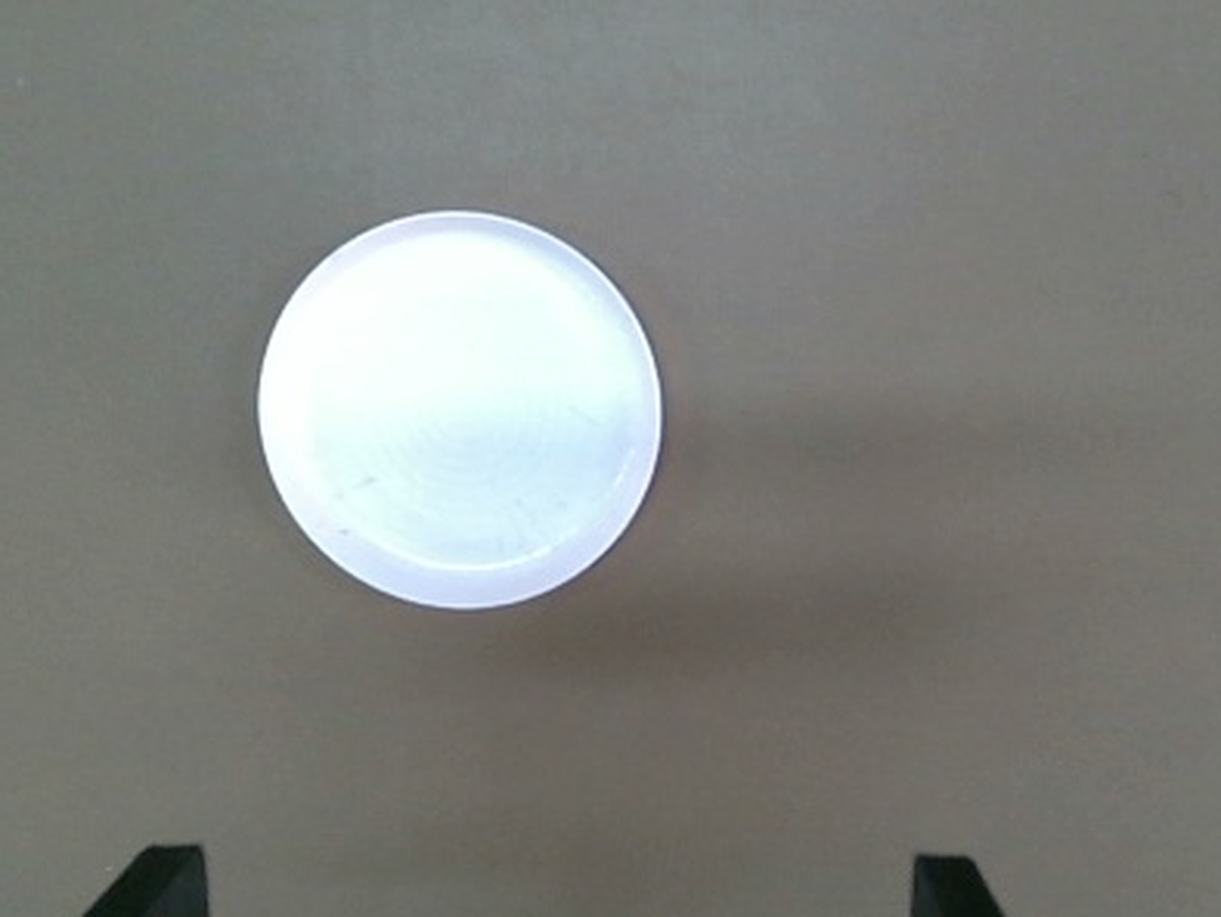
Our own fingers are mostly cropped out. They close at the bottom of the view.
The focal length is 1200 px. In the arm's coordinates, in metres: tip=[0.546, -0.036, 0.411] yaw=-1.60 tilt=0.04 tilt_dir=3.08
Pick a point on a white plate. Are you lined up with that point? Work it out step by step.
White plate: pixel (460, 407)
Going straight down, the gripper lands at: (618, 441)
Gap right in the image ~ -0.073 m
Gap up in the image ~ 0.016 m
Image right, in the arm's axes = (cos(yaw), sin(yaw)) = (cos(-1.60), sin(-1.60)) = (-0.029, -1.000)
Image up, in the arm's axes = (-sin(yaw), cos(yaw)) = (1.000, -0.029)
Move = gap right * image right + gap up * image up = -0.073 * (-0.029, -1.000) + 0.016 * (1.000, -0.029) = (0.018, 0.073) m
Target = tip + move = (0.546, -0.036) + (0.018, 0.073) = (0.564, 0.037) m
Distance to move = sqrt(0.018**2 + 0.073**2) = 0.075 m
Lined up (within 0.02 m)? 0.075 >= 0.02, so no
